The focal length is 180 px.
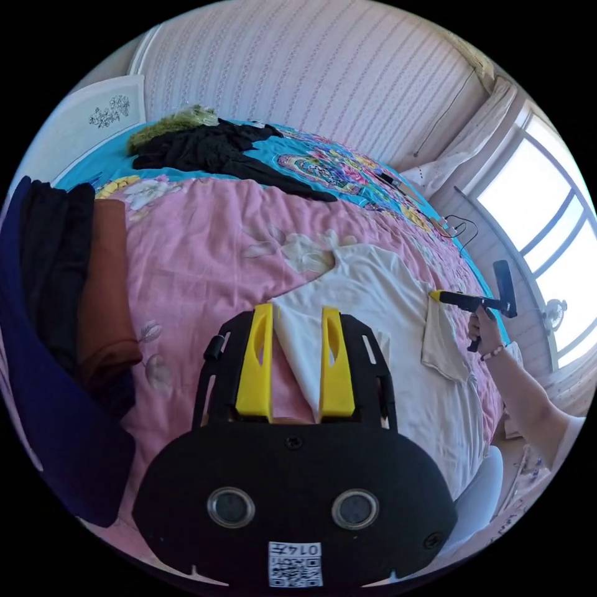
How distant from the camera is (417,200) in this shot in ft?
3.208

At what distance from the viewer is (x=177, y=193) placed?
261mm

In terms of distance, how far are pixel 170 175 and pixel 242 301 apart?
0.426 meters

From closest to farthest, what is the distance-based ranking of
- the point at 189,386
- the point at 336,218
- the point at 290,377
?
the point at 189,386
the point at 290,377
the point at 336,218

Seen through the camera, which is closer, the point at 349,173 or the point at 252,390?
the point at 252,390

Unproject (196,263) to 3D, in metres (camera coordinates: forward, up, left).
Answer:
(0.205, 0.055, 0.140)

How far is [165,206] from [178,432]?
1.146ft

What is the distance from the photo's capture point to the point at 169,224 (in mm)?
218

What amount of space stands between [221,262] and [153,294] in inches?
3.89

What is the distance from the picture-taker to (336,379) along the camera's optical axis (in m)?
0.072

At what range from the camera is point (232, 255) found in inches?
9.07

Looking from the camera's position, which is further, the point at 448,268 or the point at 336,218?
the point at 448,268

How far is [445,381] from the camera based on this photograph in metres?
0.272

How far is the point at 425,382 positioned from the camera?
0.251 meters

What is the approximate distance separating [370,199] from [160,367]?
75.2 centimetres

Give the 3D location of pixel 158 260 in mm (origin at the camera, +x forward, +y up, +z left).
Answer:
(186, 60, 194)

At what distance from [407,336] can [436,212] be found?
56.36 inches

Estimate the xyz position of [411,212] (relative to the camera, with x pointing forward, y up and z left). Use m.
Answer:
(0.729, 0.477, -0.570)

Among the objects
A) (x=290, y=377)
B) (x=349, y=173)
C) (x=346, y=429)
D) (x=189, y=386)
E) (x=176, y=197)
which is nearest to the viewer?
(x=346, y=429)

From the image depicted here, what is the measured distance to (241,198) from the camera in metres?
0.309

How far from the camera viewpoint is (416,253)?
0.443 meters

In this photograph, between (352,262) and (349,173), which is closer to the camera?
(352,262)

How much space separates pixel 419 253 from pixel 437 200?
1844 millimetres
